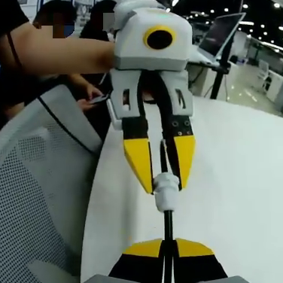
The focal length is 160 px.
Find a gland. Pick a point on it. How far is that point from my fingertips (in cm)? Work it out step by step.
Where the fingertips would meet: pixel (166, 234), depth ≈ 12.5 cm
Gland: pixel (165, 186), depth ≈ 12.5 cm
Ahead = object depth − fingertip depth = 12.5 − 12.5 = 0.0 cm
Right of the fingertips ≈ -0.1 cm
Down from the fingertips ≈ -4.2 cm
Total distance = √(ahead² + right² + down²) = √(0.0² + (-0.1)² + (-4.2)²) = 4.2 cm
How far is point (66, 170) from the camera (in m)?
0.233
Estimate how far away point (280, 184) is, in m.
0.318
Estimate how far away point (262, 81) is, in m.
3.316
